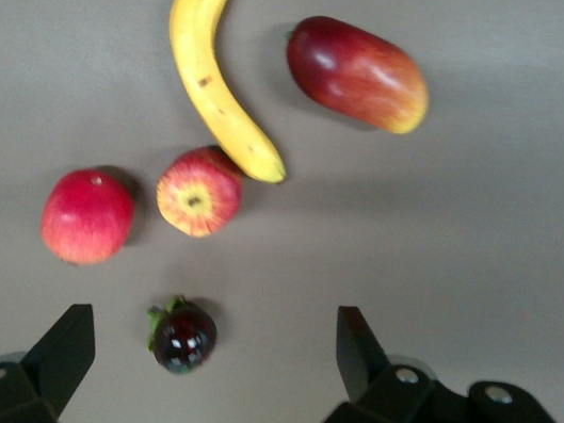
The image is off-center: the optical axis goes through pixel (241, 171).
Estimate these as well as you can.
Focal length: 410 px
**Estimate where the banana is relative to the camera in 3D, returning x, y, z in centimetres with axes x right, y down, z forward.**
-1.8, -8.0, 33.0

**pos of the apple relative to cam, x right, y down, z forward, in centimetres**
-3.1, 1.5, 32.1

